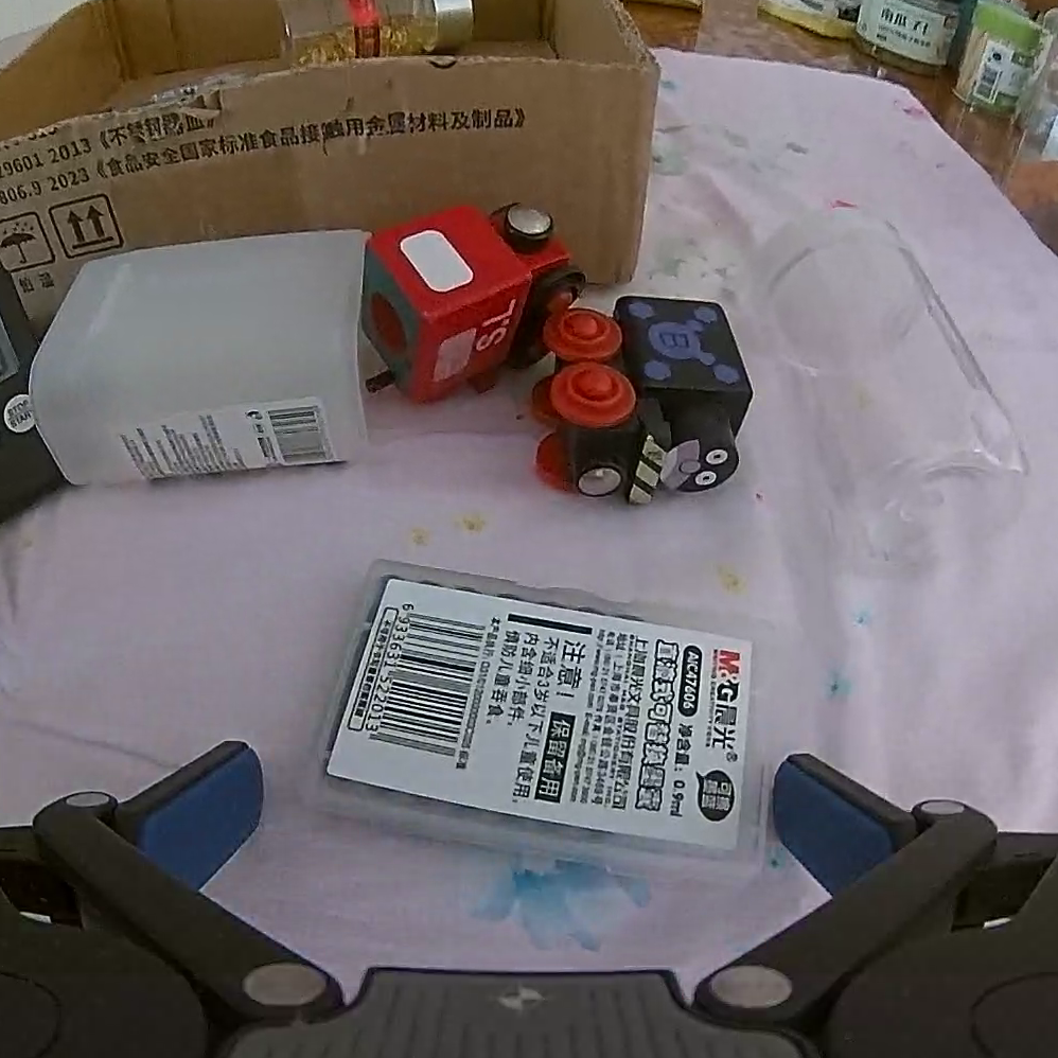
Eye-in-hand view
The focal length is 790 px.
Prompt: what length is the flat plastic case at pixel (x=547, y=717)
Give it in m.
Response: 0.087 meters

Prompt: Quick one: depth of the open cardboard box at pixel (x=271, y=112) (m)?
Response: 0.169 meters

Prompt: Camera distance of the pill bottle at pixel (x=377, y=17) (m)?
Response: 0.291 meters

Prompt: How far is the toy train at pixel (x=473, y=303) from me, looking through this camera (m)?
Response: 0.161 meters

